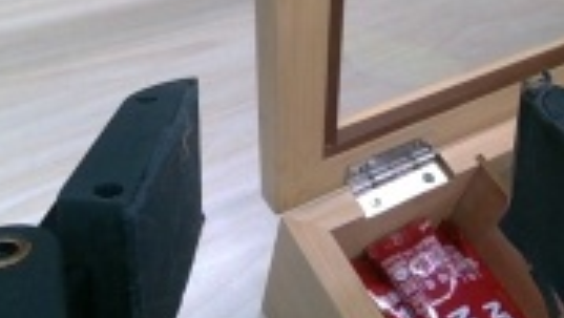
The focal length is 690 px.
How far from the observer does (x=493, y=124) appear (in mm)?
265

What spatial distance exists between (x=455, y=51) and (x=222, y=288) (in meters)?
0.137

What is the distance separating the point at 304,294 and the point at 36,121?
0.171 meters

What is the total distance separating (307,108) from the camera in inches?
8.46

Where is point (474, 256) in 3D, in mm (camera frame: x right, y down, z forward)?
(76, 38, 270)

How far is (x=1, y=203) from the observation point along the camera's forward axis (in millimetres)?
307

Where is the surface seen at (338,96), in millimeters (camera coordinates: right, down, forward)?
(18, -20, 218)

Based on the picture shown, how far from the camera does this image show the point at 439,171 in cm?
25.1

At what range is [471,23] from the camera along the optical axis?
0.244 m

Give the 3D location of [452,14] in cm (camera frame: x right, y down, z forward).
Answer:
(6.0, -5.1, 23.7)

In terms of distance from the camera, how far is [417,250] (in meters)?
0.253

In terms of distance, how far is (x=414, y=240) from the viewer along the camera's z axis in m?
0.256

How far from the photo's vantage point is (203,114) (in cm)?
34.8

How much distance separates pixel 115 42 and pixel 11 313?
325 millimetres

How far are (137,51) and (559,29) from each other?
0.214 metres

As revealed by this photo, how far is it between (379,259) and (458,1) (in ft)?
0.320

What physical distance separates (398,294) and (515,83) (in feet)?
0.305

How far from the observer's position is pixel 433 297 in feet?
0.790
